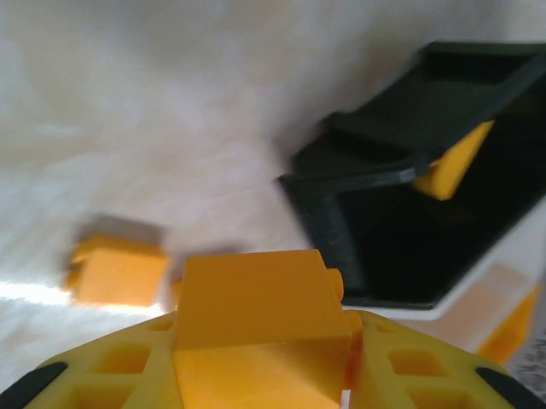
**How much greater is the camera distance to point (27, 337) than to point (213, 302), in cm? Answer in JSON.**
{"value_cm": 9.3}

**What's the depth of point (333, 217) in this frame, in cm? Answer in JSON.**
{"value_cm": 18.7}

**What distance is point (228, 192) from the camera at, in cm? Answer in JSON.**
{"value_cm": 19.5}

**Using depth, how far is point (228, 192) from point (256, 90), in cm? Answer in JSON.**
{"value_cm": 5.8}

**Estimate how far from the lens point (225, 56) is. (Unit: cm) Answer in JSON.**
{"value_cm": 16.4}

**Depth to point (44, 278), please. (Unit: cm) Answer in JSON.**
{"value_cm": 16.1}

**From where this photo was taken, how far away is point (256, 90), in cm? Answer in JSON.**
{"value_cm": 18.0}

